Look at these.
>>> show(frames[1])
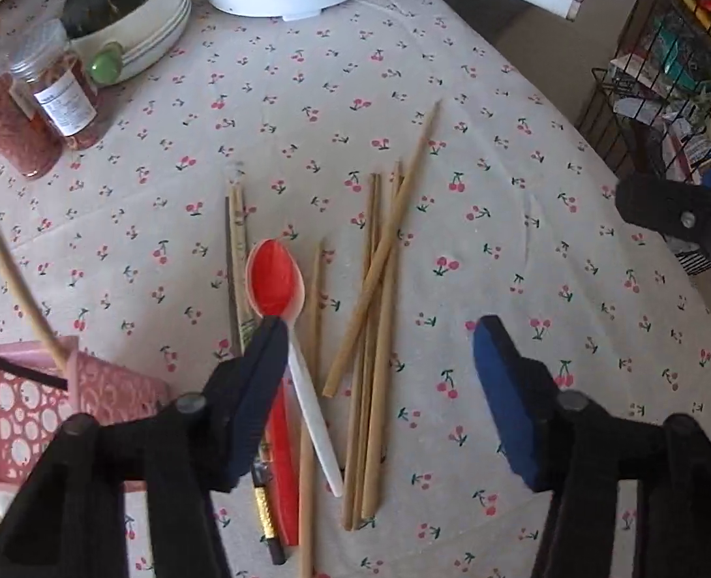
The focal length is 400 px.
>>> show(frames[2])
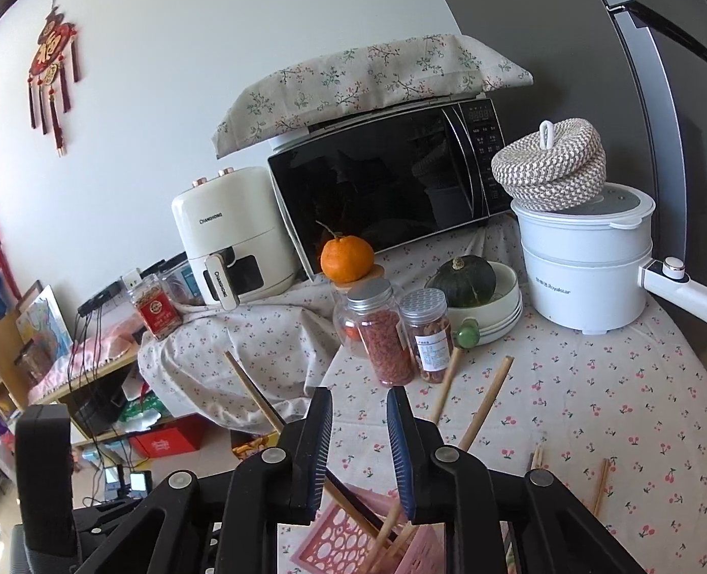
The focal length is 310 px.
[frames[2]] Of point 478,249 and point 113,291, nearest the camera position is point 478,249.
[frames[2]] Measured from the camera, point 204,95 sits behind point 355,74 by 27 centimetres.
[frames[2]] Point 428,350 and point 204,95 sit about 91 centimetres from each other.
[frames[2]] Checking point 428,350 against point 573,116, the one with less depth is point 428,350.
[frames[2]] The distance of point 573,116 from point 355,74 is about 45 centimetres.
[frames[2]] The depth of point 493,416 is 32 centimetres.
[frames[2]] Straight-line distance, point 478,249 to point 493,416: 42 centimetres.
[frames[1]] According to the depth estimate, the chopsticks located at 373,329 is 24 centimetres from the camera.
